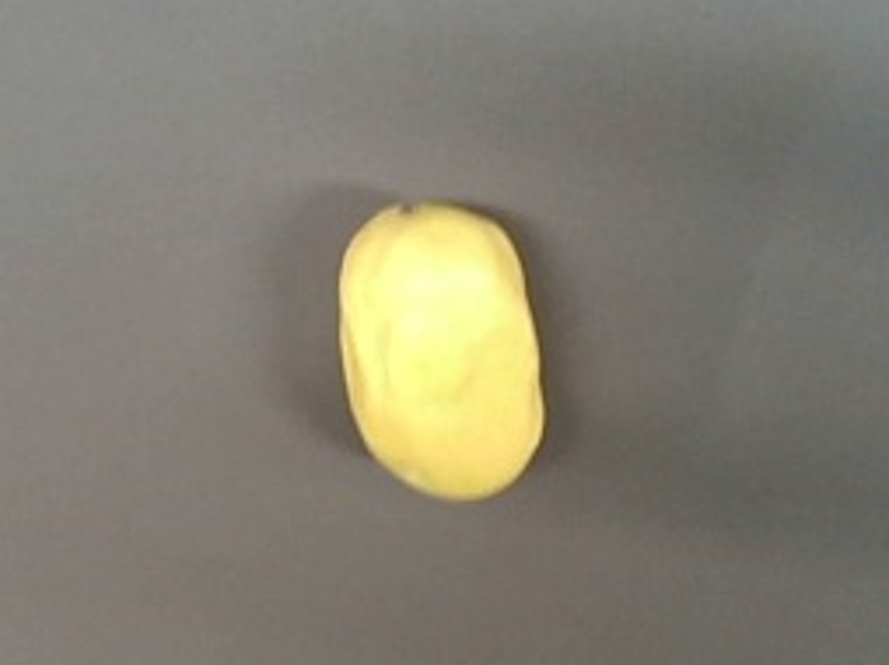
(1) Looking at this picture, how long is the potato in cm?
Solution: 8.4 cm.
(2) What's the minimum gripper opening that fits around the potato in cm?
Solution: 5.5 cm.
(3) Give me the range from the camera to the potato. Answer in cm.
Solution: 35.4 cm.
